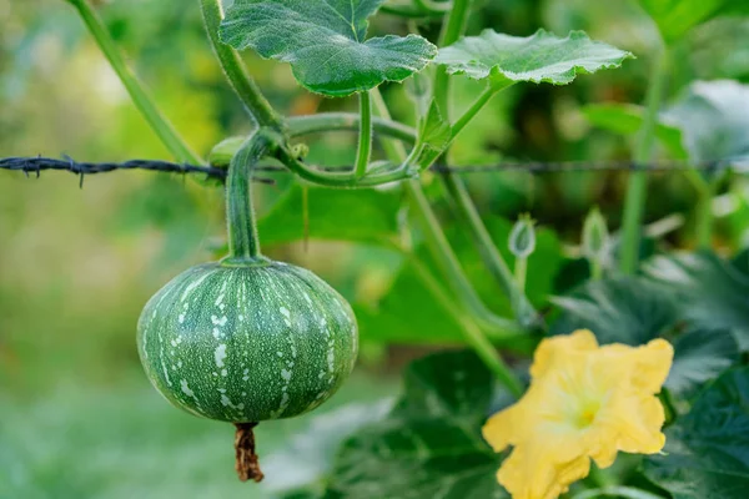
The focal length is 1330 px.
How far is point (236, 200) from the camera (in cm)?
69.5
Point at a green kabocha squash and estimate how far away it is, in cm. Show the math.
Position in the image: (247, 331)
Opposite edges: (245, 144), (250, 478)
Apparent size = √((250 - 245)² + (478 - 144)²) = 334 px
True size ≈ 17.5 cm
Distance = focal length × true size / apparent size = 1330 × 17.5 / 334 = 69.7 cm
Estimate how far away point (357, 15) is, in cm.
68.2
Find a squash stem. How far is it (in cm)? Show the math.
Position in the image: (244, 196)
Opposite edges: (236, 261), (255, 132)
Apparent size = √((255 - 236)² + (261 - 132)²) = 130 px
True size ≈ 6.9 cm
Distance = focal length × true size / apparent size = 1330 × 6.9 / 130 = 70.6 cm
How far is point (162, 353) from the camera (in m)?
0.69
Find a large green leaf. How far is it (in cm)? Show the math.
Position in the image: (528, 58)
Opposite edges: (436, 60), (631, 55)
Apparent size = √((631 - 436)² + (60 - 55)²) = 195 px
True size ≈ 10.3 cm
Distance = focal length × true size / apparent size = 1330 × 10.3 / 195 = 70.3 cm
